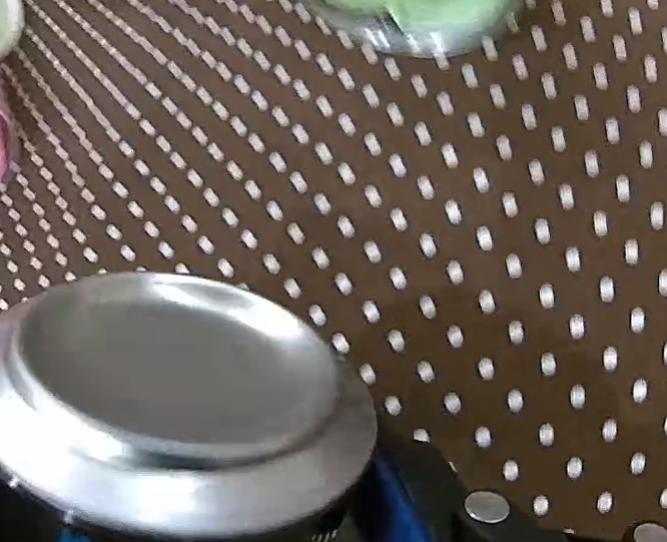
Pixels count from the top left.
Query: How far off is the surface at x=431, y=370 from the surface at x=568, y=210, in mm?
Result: about 57 mm
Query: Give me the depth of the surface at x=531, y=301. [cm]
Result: about 16.0 cm
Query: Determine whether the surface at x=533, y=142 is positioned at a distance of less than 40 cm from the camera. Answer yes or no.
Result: yes
